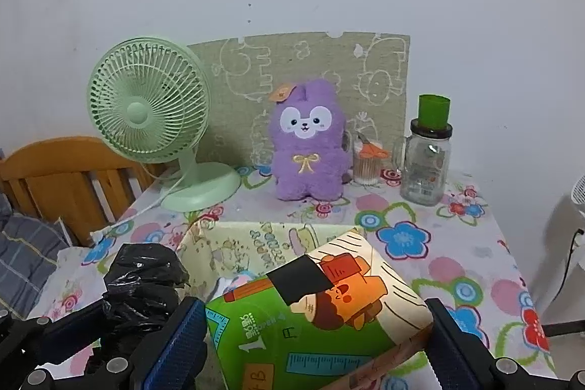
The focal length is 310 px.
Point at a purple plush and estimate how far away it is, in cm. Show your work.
Location: (310, 141)
Endpoints: (273, 147), (344, 137)
Size in the image = sqrt((344 - 273)**2 + (147 - 137)**2) = 72 px
Physical size ~ 12.8 cm
Distance from the camera = focal length * physical size / size in the image = 310 * 12.8 / 72 = 55.1 cm
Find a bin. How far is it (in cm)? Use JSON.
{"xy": [254, 242], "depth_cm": 34.6}
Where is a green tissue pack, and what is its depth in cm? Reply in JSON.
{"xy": [315, 327], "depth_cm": 9.6}
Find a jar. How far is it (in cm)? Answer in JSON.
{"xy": [428, 161], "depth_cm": 47.8}
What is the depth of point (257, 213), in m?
0.532
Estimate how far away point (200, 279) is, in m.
0.344
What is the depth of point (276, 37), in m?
0.516
